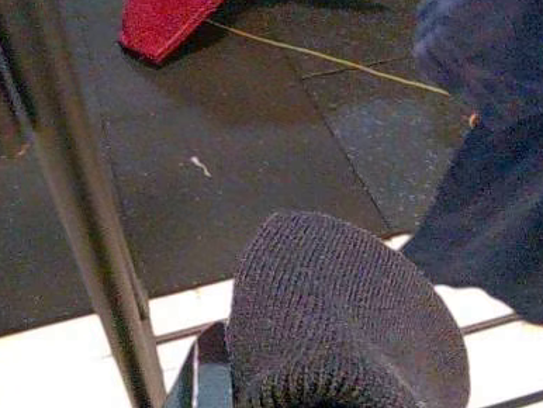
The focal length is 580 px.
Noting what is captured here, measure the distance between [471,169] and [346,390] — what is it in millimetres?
475

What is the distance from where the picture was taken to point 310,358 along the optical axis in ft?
0.246

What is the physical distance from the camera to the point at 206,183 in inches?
45.20

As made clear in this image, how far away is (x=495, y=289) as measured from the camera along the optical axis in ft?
1.781

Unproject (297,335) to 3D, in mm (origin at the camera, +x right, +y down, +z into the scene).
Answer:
(3, 19, 81)

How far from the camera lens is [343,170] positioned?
118.5 cm

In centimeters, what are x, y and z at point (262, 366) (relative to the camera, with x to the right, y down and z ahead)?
(-0.1, 2.2, 7.8)

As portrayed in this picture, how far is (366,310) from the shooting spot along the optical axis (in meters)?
0.096

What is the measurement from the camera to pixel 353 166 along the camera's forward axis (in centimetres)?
119.2

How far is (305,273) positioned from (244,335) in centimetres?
1.7

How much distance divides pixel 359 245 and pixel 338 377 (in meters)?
0.041

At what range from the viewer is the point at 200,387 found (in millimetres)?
80

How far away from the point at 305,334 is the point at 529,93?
38.2 centimetres

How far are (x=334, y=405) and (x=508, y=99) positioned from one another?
0.397 meters

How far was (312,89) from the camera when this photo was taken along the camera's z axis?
1.344m

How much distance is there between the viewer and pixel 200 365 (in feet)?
0.283

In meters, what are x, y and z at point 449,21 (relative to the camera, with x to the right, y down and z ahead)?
(0.125, -0.130, 0.428)
